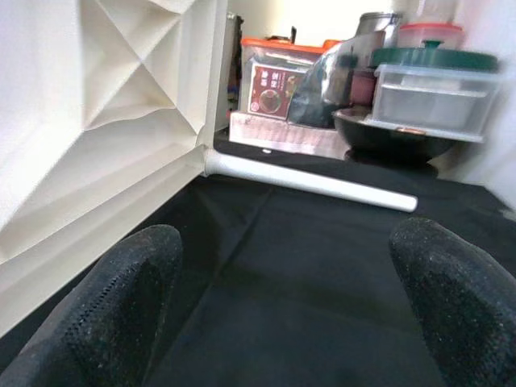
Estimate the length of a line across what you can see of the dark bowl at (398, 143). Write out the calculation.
Physical span ≈ 27.0 cm
Edges: (334, 120), (434, 157)
Span in pixels = √((434 − 334)² + (157 − 120)²) = 107 px
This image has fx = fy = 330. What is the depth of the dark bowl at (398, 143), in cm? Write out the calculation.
Depth = focal length × physical span / span in pixels = 330 × 27.0 / 107 = 83.3 cm
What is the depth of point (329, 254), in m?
0.39
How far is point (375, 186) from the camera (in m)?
0.61
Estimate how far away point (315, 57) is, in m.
1.11
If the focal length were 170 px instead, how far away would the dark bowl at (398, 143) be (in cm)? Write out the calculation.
Depth = focal length × physical span / span in pixels = 170 × 27.0 / 107 = 42.9 cm
